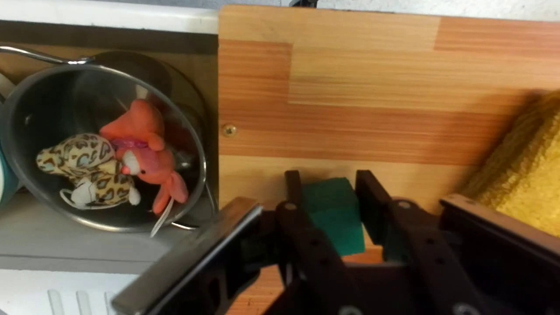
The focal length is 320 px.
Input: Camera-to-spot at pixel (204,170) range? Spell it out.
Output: twenty-two centimetres
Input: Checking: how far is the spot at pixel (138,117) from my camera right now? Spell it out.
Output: twenty-three centimetres
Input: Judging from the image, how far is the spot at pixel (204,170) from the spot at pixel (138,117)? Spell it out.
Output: six centimetres
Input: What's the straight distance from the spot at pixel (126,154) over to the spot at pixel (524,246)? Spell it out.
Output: twenty-three centimetres
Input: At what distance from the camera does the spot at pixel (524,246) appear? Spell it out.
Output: ten centimetres
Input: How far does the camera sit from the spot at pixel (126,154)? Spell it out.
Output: twenty-three centimetres
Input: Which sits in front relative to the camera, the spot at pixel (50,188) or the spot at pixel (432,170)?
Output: the spot at pixel (432,170)
